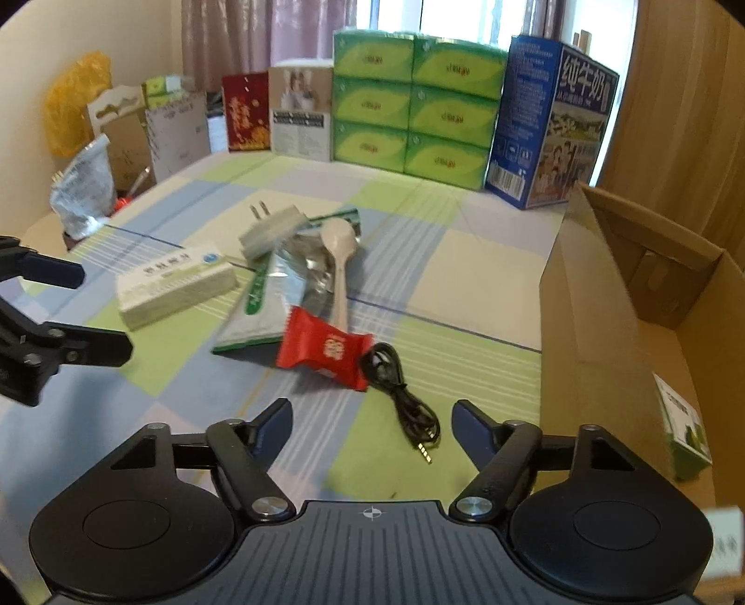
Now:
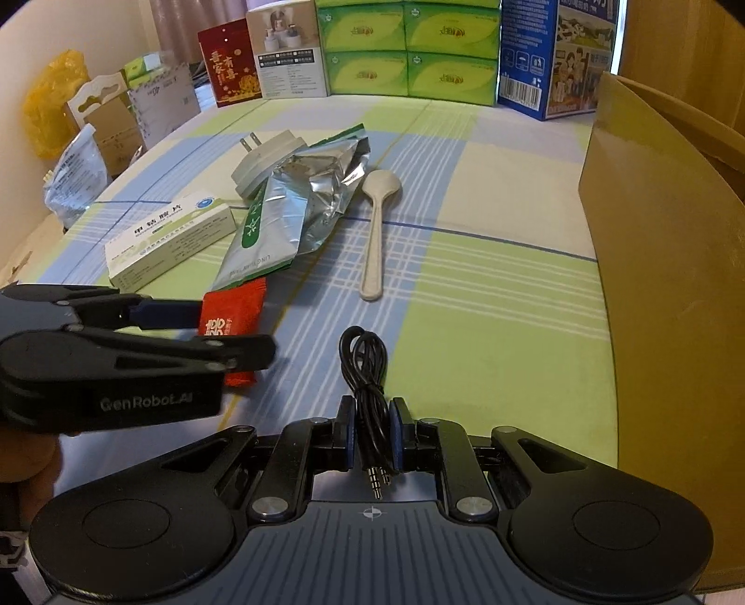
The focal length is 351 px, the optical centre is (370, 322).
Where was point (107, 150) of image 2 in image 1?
[116, 164]
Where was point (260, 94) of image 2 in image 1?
[269, 147]
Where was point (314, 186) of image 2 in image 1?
[310, 264]
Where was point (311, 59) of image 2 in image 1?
[320, 124]
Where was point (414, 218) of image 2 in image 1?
[388, 301]
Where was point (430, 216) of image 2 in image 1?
[402, 300]
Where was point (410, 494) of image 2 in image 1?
hidden
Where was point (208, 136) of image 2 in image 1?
[217, 183]
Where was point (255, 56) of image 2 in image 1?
[270, 110]
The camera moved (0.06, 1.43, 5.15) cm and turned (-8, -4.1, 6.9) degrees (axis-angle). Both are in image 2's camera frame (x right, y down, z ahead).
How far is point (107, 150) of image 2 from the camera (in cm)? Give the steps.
In image 1: (116, 164)
Lens distortion: too large to triangulate
Depth: about 85.9 cm
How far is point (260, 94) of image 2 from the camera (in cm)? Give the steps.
In image 1: (269, 147)
Lens distortion: too large to triangulate
Depth: about 52.0 cm
